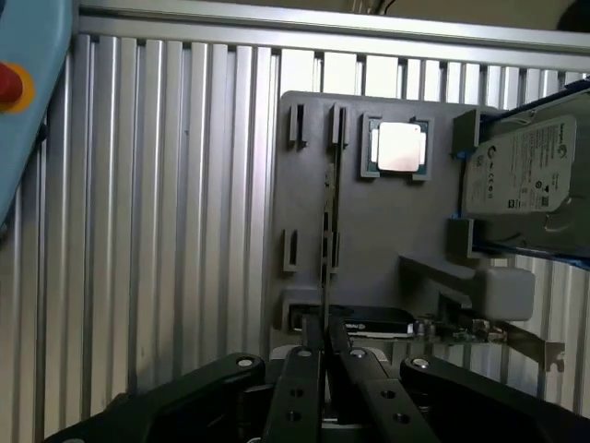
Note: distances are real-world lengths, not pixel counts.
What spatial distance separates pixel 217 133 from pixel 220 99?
0.102 ft

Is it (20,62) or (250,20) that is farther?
(250,20)

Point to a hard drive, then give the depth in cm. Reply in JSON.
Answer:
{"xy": [520, 175], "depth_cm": 26.1}

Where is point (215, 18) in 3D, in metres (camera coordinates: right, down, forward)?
(-0.071, -0.185, 0.323)

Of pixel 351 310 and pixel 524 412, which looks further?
pixel 351 310

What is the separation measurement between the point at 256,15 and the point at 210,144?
0.123m

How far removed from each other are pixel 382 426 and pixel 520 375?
0.374 meters

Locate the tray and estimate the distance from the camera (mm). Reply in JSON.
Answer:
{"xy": [387, 241], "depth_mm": 337}

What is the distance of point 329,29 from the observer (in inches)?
13.13

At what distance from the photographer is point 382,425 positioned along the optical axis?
7.2cm

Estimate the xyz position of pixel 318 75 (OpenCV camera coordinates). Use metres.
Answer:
(0.023, -0.140, 0.337)

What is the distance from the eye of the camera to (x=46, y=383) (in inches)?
12.70

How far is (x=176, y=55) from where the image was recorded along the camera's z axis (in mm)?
322

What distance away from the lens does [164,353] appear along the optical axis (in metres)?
0.333

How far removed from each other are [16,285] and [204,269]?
0.166 meters

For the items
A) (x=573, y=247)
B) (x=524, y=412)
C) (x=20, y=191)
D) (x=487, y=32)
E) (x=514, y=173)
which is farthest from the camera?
(x=487, y=32)

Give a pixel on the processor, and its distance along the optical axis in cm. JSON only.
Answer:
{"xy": [398, 149], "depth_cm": 32.0}

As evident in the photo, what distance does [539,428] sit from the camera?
73 millimetres

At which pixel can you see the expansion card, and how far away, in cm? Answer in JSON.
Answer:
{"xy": [452, 329], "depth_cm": 27.5}

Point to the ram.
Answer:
(330, 213)

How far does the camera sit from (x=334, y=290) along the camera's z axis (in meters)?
0.334

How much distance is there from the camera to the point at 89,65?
31.7 centimetres
